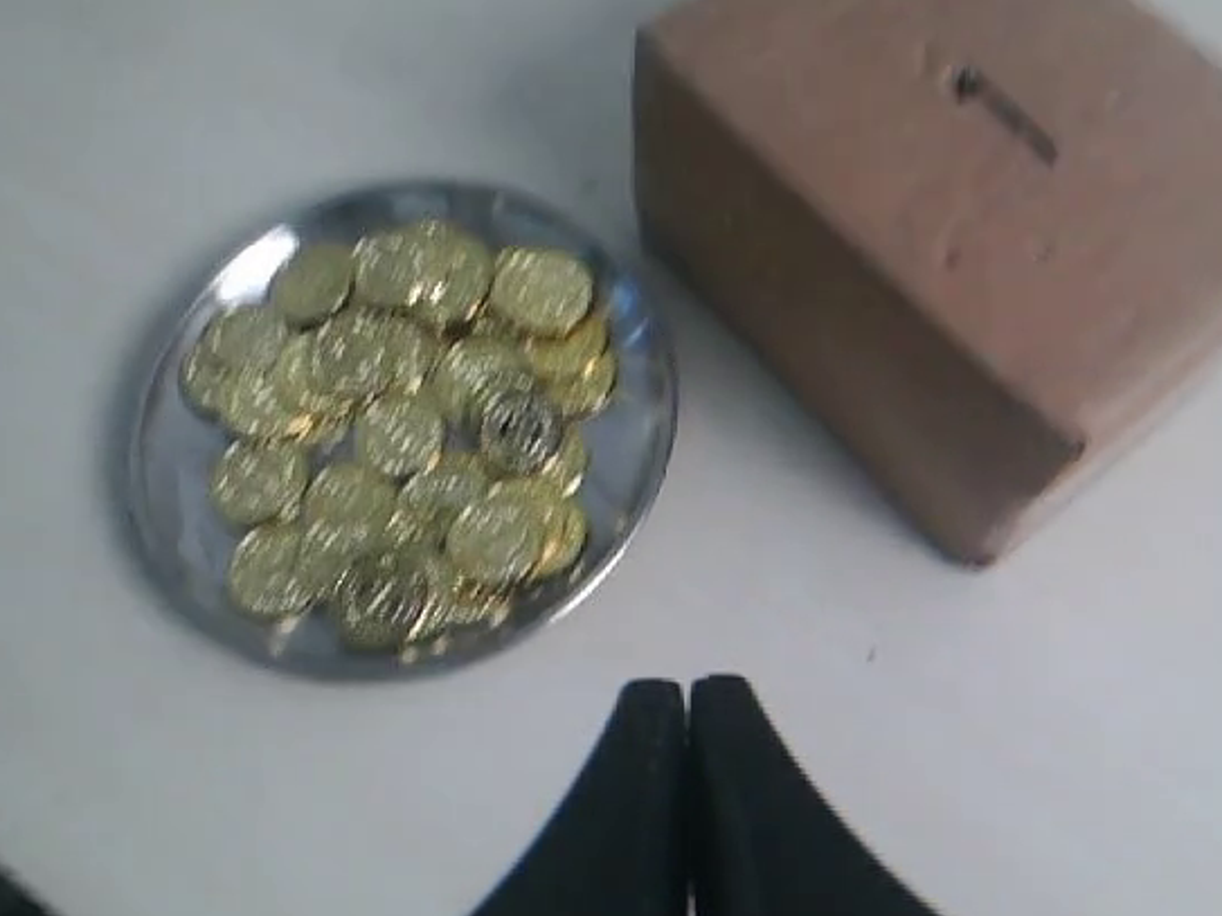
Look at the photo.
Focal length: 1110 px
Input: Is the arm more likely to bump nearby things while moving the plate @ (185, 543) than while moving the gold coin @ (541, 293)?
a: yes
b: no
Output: a
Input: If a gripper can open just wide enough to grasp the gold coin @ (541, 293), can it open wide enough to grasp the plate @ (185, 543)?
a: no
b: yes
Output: a
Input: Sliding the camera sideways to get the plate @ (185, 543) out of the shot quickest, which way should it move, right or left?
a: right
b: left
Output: a
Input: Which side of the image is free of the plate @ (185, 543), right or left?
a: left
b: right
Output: b
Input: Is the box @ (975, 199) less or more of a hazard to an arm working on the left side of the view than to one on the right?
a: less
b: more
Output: a
